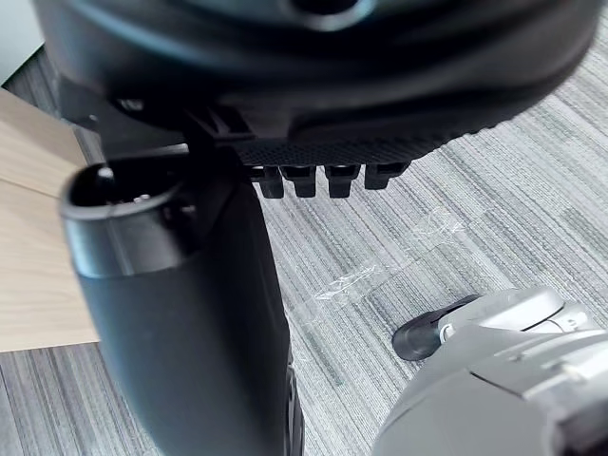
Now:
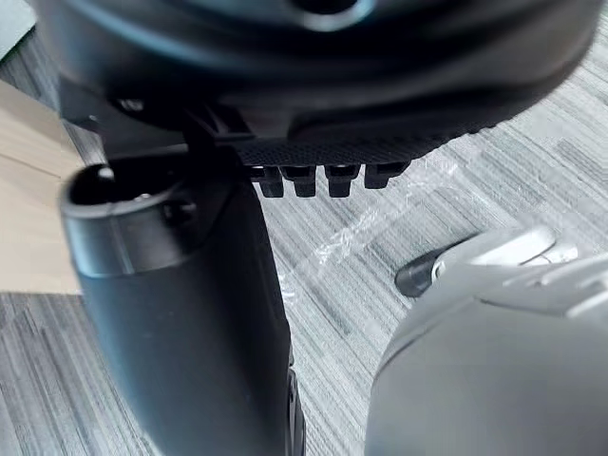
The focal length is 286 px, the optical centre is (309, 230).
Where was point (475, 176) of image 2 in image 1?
[478, 236]
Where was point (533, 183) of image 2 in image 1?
[536, 251]
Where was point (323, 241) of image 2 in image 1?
[321, 287]
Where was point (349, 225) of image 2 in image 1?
[348, 273]
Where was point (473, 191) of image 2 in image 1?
[474, 252]
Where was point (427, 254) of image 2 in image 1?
[425, 313]
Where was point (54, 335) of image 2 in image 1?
[59, 352]
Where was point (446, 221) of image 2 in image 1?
[446, 281]
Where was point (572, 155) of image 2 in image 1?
[579, 224]
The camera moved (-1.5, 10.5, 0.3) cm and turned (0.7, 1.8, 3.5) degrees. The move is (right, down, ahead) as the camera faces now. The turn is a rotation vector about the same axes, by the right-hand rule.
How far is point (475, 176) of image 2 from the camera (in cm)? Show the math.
Match in image 1: (478, 236)
Lens distortion: small
Corrected for the turn = (478, 236) rotated by (-0.7, -1.8, -3.5) degrees = (466, 229)
Disparity in y = 229 - 176 = 53 px
Pixels from centre = 229 - 230 = -1 px
Depth = (focal length * move down - pixels from centre * move ahead) / disparity = (286 * 10.5 - (-1) * 0.3) / 53 = (3003 - (-0.3)) / 53 = 3003.3 / 53 = 56.7 cm
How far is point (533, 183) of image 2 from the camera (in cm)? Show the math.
Match in image 1: (536, 251)
Lens distortion: small
Corrected for the turn = (536, 251) rotated by (-0.7, -1.8, -3.5) degrees = (523, 241)
Disparity in y = 241 - 183 = 58 px
Pixels from centre = 241 - 230 = 11 px
Depth = (focal length * move down - pixels from centre * move ahead) / disparity = (286 * 10.5 - 11 * 0.3) / 58 = (3003 - 3.3) / 58 = 2999.7 / 58 = 51.7 cm
